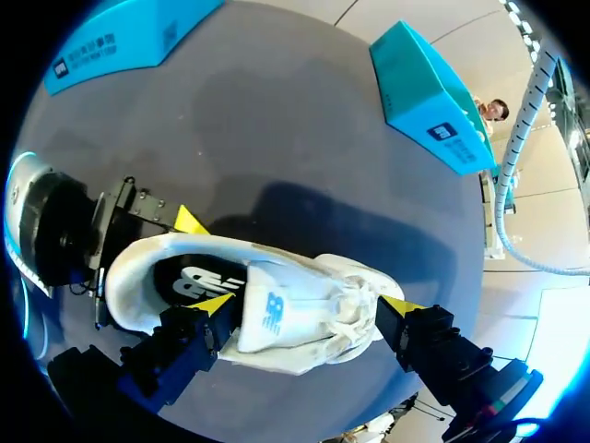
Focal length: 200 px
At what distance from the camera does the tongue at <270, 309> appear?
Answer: around 10.5 centimetres
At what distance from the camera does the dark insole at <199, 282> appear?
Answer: around 13.9 centimetres
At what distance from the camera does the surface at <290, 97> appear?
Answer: around 23.0 centimetres
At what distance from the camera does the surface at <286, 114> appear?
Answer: around 22.6 centimetres
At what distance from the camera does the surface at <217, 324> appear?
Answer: around 7.9 centimetres
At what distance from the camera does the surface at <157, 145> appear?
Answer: around 15.6 centimetres
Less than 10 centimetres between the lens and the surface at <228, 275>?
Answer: no
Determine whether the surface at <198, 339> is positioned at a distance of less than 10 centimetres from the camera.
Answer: yes
